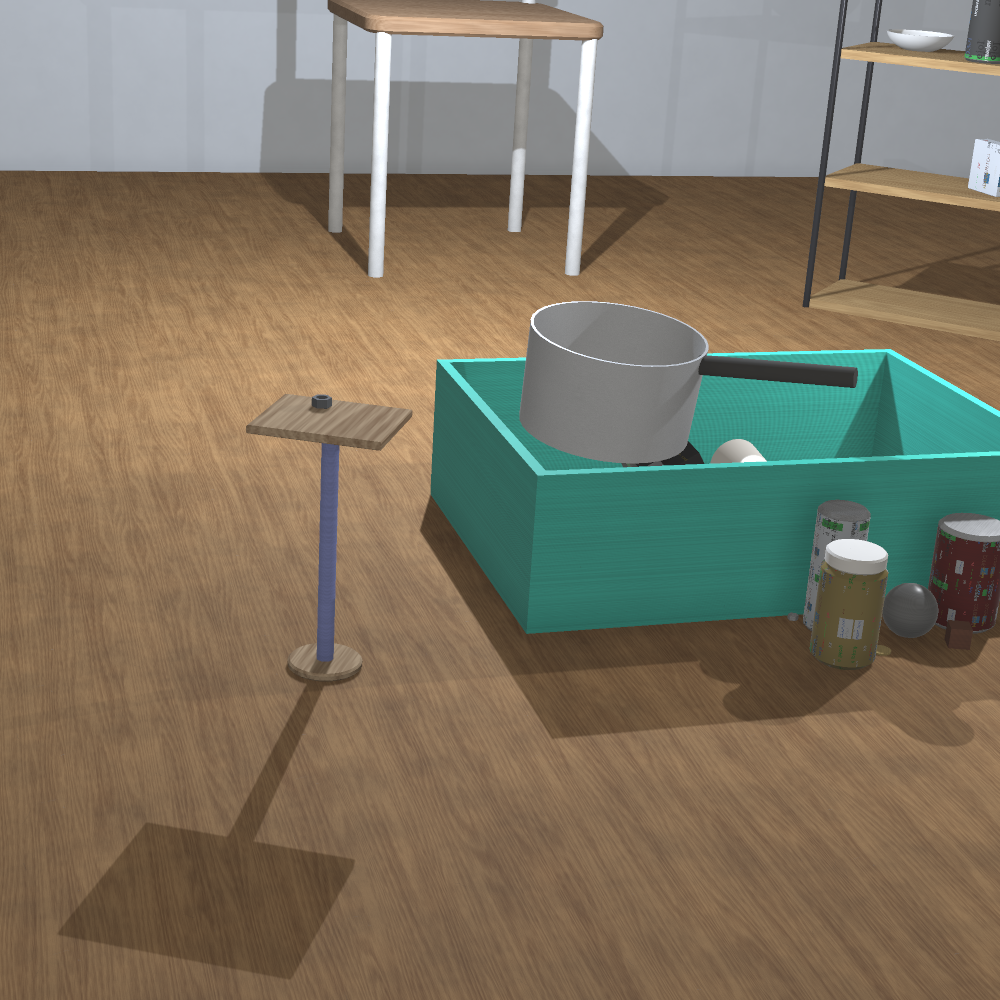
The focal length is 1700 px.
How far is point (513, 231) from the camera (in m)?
3.55
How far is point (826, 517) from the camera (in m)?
1.71
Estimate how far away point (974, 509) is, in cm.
181.6
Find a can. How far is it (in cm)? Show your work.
Position in the image: (967, 570)
Edge pixels: (964, 513), (964, 620)
Size in pixels = 620 - 513 = 107 px
Real size ≈ 11.2 cm
Distance = focal length · real size / size in pixels = 1700 · 11.2 / 107 = 177.9 cm
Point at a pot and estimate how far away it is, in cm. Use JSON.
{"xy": [630, 395], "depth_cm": 181.9}
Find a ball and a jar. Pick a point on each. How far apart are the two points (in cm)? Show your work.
Ball: pixel (910, 610), depth ≈ 173.0 cm
Jar: pixel (849, 604), depth ≈ 165.1 cm
Offset across the image ≈ 7.9 cm
Depth offset = 173.0 - 165.1 = 7.9 cm
Straight-line distance = √(offset across the image² + depth offset²) = √(7.9² + 7.9²) = 11.2 cm
